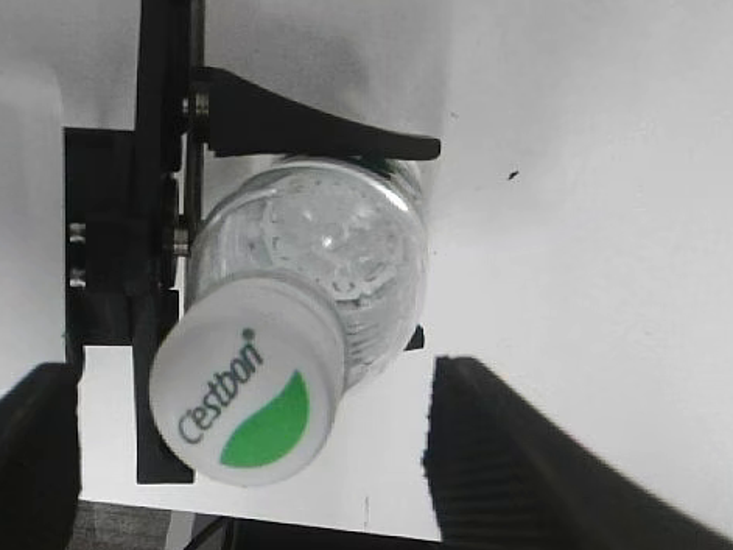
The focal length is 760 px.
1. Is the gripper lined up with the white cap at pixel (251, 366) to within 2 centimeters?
yes
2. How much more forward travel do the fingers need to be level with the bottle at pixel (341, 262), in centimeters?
5.9 centimeters
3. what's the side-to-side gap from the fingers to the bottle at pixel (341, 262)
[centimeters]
2.1 centimeters to the right
